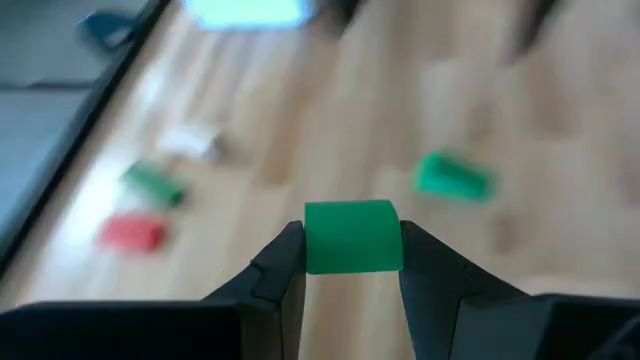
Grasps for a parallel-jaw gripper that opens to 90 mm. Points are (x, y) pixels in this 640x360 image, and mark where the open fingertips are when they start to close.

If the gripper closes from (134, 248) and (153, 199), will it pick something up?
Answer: No

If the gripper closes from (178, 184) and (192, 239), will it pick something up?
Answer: No

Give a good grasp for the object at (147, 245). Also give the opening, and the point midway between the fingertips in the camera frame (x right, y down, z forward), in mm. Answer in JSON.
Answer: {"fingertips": [[124, 261], [147, 211]], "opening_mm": 54, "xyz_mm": [-188, 53, 326]}

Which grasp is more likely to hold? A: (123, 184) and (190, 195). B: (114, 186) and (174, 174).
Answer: A

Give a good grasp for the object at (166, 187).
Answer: [[141, 205], [170, 170]]

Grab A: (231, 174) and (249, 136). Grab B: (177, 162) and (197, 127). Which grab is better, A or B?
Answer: B

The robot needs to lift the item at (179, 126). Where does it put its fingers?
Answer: [[201, 176], [204, 122]]

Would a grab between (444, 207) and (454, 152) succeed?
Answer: Yes

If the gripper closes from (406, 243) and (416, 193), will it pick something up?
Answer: No

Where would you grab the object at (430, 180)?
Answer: [[449, 205], [457, 156]]

